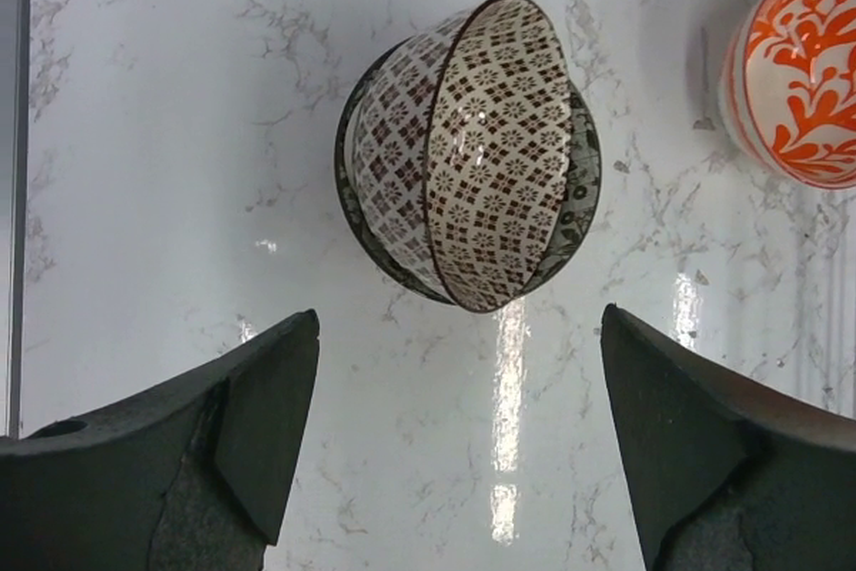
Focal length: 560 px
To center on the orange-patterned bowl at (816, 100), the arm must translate right.
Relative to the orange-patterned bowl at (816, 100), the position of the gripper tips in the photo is lower.
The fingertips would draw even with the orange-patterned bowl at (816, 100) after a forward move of 20 centimetres.
